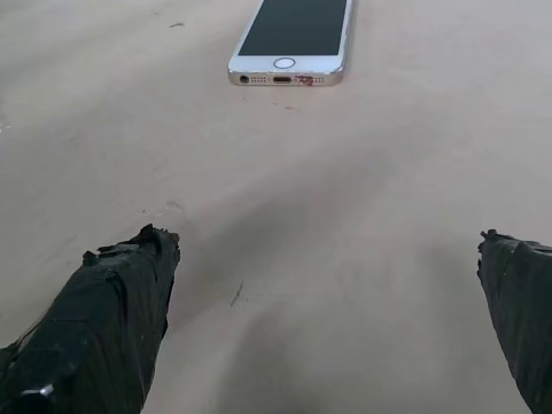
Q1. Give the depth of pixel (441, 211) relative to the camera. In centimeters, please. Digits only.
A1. 14.2

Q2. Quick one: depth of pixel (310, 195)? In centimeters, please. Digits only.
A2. 15.6

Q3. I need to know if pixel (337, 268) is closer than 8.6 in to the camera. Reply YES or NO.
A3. YES

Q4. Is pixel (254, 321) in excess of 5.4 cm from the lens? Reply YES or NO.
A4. YES

